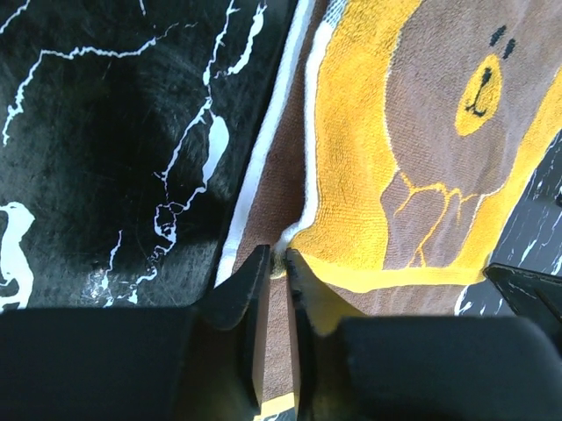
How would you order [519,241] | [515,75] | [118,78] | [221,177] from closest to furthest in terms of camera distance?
[118,78], [221,177], [515,75], [519,241]

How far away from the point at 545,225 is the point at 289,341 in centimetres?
32.5

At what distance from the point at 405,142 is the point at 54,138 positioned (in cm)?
15.5

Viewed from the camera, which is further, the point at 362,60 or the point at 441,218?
the point at 441,218

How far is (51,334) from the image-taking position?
32 mm

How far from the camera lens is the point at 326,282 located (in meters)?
0.185

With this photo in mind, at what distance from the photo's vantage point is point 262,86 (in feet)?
0.446

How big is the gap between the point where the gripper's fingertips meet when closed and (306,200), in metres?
0.030

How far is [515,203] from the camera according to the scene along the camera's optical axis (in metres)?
0.282

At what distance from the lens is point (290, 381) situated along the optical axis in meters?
0.213

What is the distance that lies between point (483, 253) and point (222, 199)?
238mm

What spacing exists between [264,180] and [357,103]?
0.056 m

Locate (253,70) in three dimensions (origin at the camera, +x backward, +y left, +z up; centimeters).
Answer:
(-13.1, 1.1, 5.5)

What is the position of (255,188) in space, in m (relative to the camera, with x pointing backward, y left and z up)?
(-0.149, 0.011, 0.011)

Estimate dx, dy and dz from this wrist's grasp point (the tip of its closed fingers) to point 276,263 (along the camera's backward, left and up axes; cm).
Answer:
(-1.0, 0.1, -0.4)

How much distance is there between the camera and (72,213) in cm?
11.7

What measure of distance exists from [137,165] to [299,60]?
0.246 feet

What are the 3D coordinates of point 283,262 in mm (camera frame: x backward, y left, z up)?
(-158, 0, -23)

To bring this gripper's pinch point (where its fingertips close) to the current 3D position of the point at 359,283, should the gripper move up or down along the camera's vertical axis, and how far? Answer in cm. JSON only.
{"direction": "down", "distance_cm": 2.2}

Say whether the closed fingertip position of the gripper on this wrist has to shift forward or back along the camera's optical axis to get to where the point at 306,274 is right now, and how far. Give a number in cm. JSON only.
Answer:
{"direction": "back", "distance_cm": 3.9}

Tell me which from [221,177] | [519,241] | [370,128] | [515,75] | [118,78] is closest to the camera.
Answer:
[118,78]

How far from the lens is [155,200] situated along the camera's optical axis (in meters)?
0.130

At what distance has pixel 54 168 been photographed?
10.9 centimetres

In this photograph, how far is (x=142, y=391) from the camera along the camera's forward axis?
0.035 metres

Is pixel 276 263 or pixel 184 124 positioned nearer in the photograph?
pixel 184 124

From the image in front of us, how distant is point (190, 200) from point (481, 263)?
25.8cm

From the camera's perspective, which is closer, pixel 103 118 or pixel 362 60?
pixel 103 118
